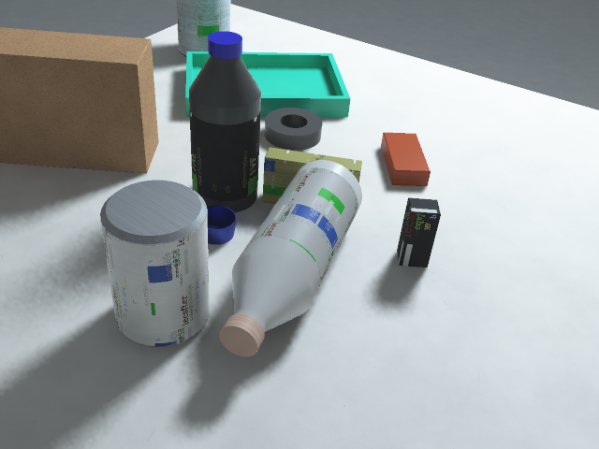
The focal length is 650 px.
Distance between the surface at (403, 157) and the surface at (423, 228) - 16.1 cm
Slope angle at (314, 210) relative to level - 16°
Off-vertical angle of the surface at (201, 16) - 0°
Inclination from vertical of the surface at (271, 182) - 0°
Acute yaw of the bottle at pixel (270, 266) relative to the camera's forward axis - 17°
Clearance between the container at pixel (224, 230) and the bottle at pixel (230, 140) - 1.3 cm
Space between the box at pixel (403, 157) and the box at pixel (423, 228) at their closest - 10.9 cm
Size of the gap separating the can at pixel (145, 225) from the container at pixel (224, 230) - 5.8 cm
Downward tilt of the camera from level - 38°
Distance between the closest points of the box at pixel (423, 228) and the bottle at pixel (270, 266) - 4.4 cm
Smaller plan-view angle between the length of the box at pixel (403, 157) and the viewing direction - 6°
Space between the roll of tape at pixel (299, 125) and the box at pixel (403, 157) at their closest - 7.1 cm
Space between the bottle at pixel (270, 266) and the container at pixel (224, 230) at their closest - 3.5 cm
